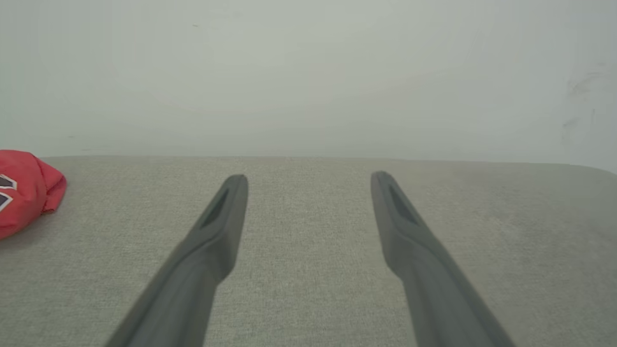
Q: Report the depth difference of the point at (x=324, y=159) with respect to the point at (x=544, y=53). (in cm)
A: -13.1
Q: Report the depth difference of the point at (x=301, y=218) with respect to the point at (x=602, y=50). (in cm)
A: -28.0
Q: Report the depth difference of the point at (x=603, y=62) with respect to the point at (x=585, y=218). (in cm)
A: 25.5
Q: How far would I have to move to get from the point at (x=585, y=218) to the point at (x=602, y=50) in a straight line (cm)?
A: 50.5
